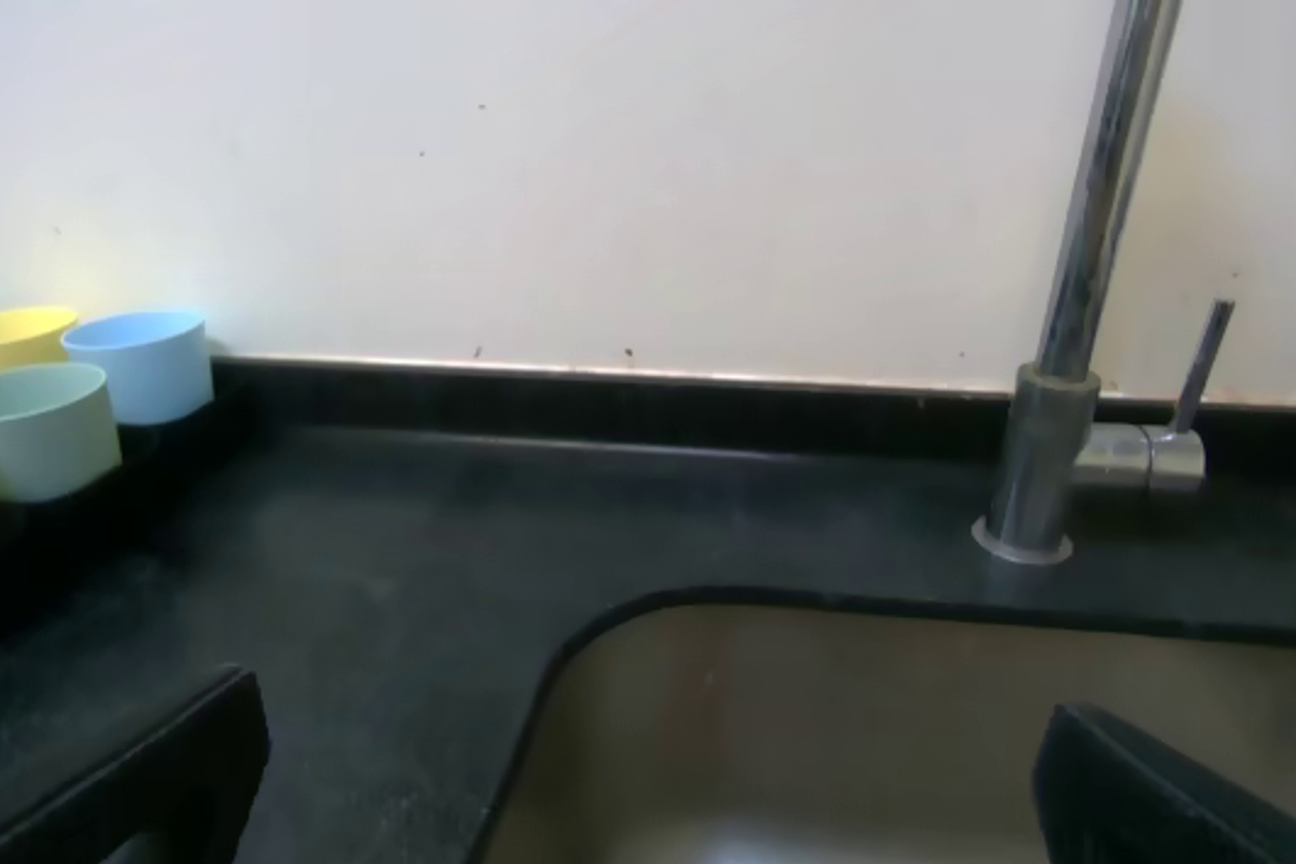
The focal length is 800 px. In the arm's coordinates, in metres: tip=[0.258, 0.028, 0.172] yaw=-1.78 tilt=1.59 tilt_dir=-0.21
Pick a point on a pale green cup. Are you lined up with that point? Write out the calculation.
Pale green cup: pixel (28, 416)
Going straight down, the gripper lands: below the image
Offset right in the image: about -0.303 m
Offset up in the image: about 0.261 m
Image right, in the arm's axes = (cos(yaw), sin(yaw)) = (cos(-1.78), sin(-1.78)) = (-0.208, -0.978)
Image up, in the arm's axes = (-sin(yaw), cos(yaw)) = (0.978, -0.208)
Move = offset right * image right + offset up * image up = -0.303 * (-0.208, -0.978) + 0.261 * (0.978, -0.208) = (0.318, 0.242) m
Goal = tip + move = (0.258, 0.028) + (0.318, 0.242) = (0.576, 0.270) m
Length of the move = sqrt(0.318^2 + 0.242^2) = 0.400 m
Lined up (within 0.02 m)? 0.400 >= 0.02, so no
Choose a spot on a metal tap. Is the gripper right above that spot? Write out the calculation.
Metal tap: pixel (1062, 452)
Going straight down, the gripper lands: below the image
Offset right in the image: about 0.185 m
Offset up in the image: about 0.267 m
Image right, in the arm's axes = (cos(yaw), sin(yaw)) = (cos(-1.78), sin(-1.78)) = (-0.208, -0.978)
Image up, in the arm's axes = (-sin(yaw), cos(yaw)) = (0.978, -0.208)
Move = offset right * image right + offset up * image up = 0.185 * (-0.208, -0.978) + 0.267 * (0.978, -0.208) = (0.223, -0.236) m
Goal = tip + move = (0.258, 0.028) + (0.223, -0.236) = (0.481, -0.208) m
Length of the move = sqrt(0.223^2 + (-0.236)^2) = 0.325 m
Lined up (within 0.02 m)? 0.325 >= 0.02, so no
